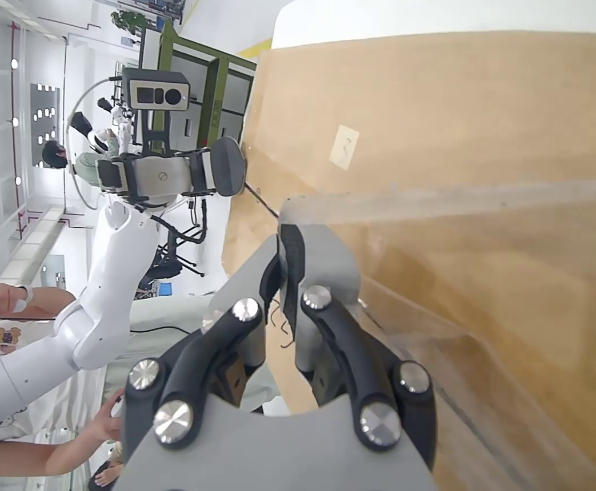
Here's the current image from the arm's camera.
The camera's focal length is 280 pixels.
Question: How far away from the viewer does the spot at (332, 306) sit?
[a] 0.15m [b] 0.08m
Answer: b

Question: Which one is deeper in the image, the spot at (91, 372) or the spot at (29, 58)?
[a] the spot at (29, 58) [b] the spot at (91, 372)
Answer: a

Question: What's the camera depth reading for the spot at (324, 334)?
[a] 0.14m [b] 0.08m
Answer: b

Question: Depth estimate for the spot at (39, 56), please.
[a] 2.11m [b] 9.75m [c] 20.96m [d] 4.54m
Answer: d

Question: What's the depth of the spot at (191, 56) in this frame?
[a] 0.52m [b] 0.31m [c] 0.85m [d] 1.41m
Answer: d

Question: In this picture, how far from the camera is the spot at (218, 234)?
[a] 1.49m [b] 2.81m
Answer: b

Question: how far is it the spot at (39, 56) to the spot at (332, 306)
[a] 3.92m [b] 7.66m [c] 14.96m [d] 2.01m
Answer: b

